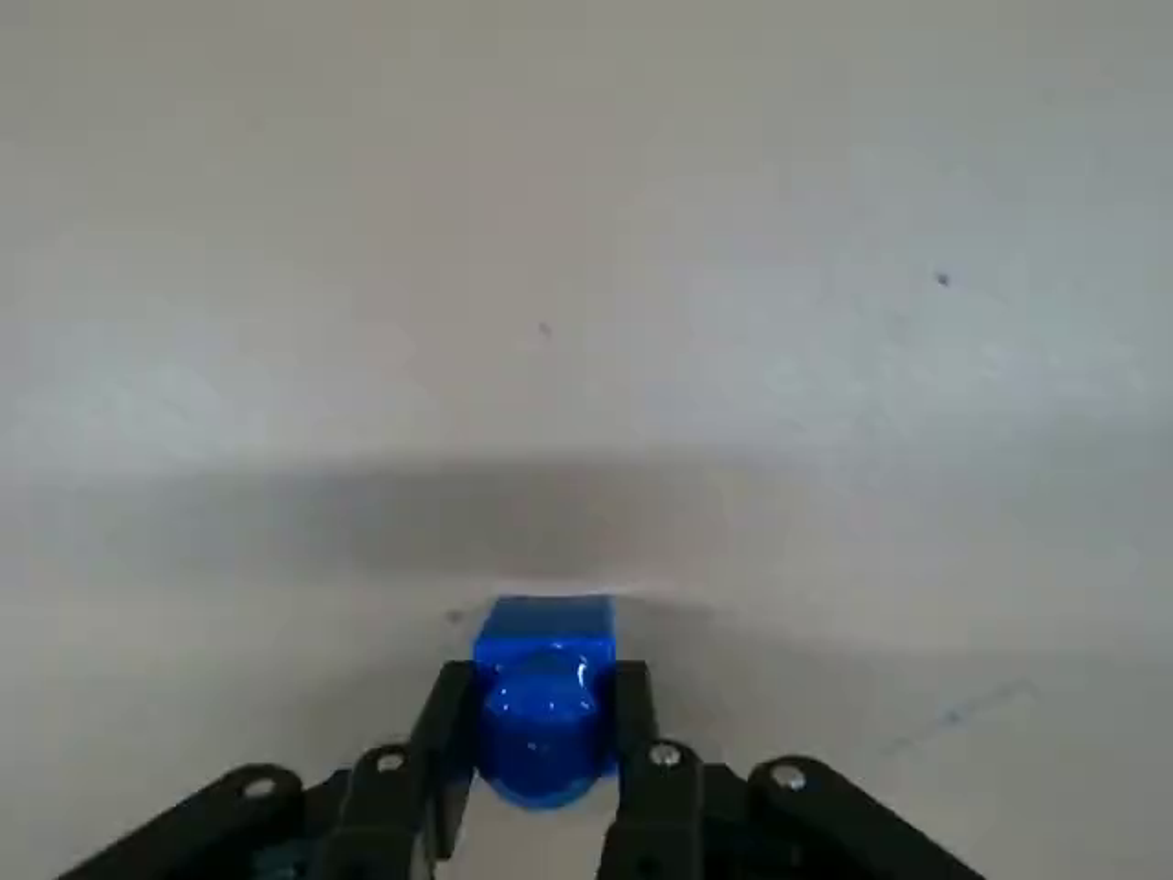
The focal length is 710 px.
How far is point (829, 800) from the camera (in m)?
0.10
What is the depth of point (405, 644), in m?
0.19
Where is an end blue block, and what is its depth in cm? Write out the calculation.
Location: (543, 651)
Edges: (484, 702), (603, 702)
Size in the image = 603 - 484 = 119 px
Actual size ≈ 2.4 cm
Depth = focal length * actual size / size in the image = 710 * 2.4 / 119 = 14.3 cm
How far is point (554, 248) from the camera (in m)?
0.19
